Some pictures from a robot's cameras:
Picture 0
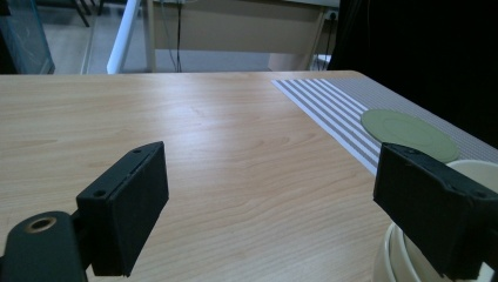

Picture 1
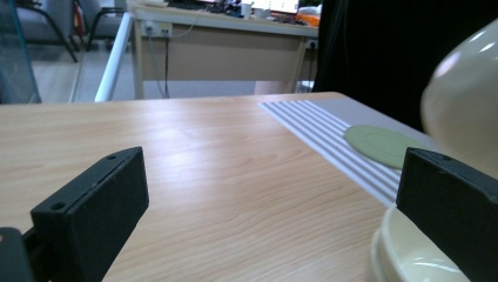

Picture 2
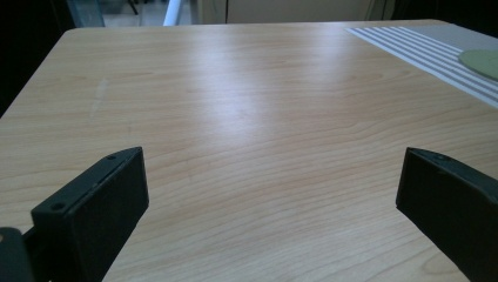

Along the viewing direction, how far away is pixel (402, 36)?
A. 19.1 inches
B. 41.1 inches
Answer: A. 19.1 inches
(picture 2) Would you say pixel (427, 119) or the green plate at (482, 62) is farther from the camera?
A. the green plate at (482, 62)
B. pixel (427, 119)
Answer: A. the green plate at (482, 62)
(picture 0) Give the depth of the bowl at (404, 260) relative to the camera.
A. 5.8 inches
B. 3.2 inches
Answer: A. 5.8 inches
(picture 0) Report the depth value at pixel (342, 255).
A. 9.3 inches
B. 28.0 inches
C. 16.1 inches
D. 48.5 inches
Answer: A. 9.3 inches
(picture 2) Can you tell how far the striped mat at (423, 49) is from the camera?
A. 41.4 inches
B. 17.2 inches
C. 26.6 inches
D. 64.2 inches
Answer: B. 17.2 inches
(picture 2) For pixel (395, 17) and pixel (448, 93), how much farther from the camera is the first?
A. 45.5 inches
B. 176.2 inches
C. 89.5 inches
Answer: A. 45.5 inches
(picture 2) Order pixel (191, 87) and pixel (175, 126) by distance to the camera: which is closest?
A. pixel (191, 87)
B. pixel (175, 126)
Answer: B. pixel (175, 126)
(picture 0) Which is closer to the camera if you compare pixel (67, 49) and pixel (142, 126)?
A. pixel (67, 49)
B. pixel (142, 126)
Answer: B. pixel (142, 126)
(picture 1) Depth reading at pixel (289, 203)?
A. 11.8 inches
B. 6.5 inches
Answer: A. 11.8 inches
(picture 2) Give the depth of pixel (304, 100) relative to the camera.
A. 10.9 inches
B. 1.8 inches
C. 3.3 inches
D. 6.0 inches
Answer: A. 10.9 inches
